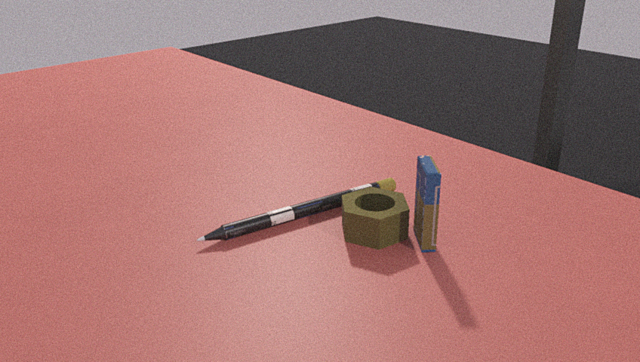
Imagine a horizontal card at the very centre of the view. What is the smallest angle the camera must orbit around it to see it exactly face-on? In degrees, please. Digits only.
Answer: 65
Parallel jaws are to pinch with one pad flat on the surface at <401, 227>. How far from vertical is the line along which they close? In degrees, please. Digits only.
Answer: 90
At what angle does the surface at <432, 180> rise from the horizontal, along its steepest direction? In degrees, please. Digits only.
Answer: 90
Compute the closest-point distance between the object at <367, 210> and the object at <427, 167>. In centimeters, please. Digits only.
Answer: 0.5
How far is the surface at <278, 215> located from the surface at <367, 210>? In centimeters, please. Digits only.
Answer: 5.9
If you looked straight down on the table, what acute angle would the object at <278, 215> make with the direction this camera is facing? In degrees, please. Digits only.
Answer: 59
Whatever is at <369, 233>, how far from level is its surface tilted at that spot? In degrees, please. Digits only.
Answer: 90
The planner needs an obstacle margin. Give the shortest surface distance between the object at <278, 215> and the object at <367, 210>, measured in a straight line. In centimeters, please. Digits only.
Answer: 1.7
